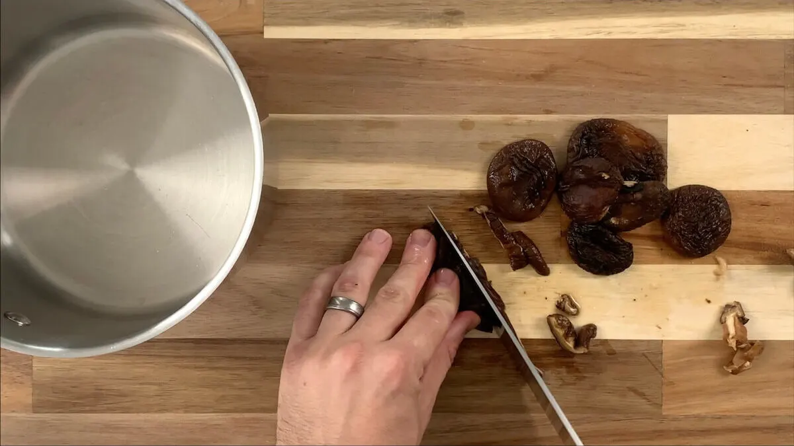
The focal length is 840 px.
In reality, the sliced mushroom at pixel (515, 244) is 0.014 m wide.
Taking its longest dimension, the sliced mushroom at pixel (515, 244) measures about 0.058 m.
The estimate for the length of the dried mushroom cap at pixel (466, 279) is 0.072 m.
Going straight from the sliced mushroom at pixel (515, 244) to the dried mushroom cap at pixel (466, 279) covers 0.035 m.
